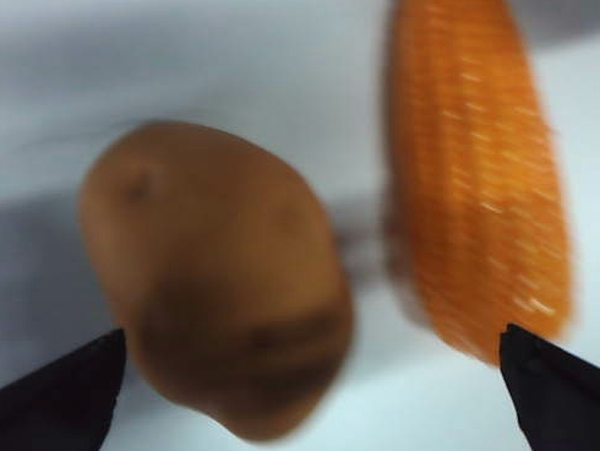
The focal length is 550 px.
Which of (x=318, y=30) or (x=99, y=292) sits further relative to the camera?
(x=318, y=30)

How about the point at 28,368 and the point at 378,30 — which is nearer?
the point at 28,368

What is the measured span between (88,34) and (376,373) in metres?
0.17

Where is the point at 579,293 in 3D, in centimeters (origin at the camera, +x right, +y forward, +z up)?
(12.2, 23.9, -3.0)

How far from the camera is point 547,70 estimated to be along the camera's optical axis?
0.24 m

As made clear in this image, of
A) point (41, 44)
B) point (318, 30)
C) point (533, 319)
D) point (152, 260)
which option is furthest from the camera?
point (318, 30)

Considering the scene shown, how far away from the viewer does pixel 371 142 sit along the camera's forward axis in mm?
224

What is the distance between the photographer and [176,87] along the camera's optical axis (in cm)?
21.0

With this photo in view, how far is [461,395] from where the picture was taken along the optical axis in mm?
224

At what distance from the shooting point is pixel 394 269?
8.72 inches

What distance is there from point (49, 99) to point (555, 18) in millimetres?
207

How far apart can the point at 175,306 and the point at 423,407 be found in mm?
122

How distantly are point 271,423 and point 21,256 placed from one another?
105mm

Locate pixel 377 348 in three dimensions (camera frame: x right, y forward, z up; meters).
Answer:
(0.031, 0.218, -0.049)

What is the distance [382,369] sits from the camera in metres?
0.22

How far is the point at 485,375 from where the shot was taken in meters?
0.23

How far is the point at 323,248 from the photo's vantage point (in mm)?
168
